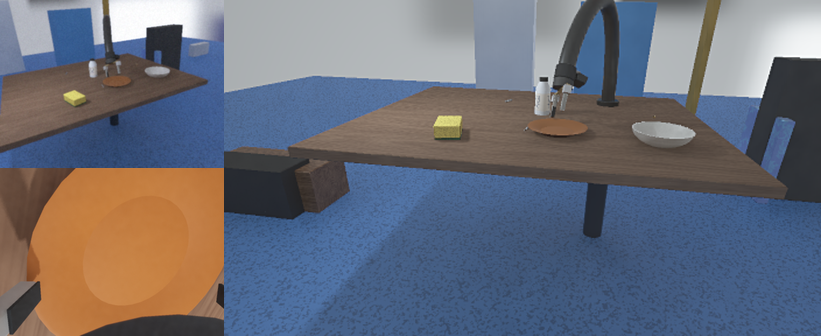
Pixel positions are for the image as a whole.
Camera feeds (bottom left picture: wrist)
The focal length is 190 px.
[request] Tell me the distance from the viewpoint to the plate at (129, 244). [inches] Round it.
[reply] 6 inches
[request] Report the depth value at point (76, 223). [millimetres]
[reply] 121 millimetres
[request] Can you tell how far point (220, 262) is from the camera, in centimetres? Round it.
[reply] 19 centimetres
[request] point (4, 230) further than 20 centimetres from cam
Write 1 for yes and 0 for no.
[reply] 0
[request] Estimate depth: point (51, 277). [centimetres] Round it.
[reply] 13 centimetres
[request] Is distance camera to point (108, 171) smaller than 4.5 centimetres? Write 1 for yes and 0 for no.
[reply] 0
